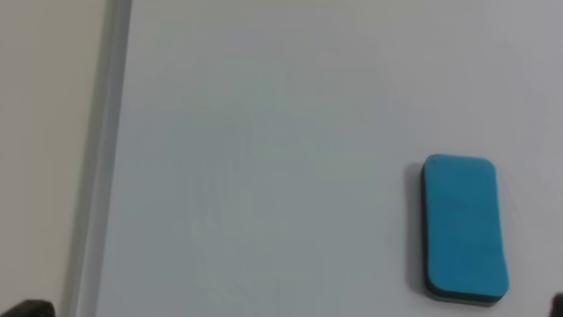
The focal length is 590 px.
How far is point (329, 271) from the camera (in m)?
0.419
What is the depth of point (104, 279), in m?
0.422
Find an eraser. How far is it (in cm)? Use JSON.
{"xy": [463, 228], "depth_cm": 41.1}
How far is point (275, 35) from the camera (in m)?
0.519
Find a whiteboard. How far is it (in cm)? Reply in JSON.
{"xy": [264, 165], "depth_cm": 46.0}
